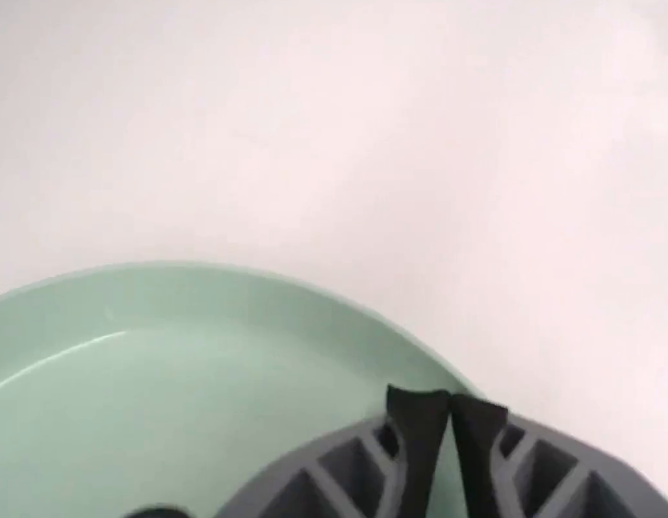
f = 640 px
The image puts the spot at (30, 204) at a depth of one hundred ninety-four millimetres.
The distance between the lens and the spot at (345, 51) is two hundred ten millimetres.
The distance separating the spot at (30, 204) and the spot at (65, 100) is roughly forty-three millimetres.
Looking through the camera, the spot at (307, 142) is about one hundred ninety millimetres away.
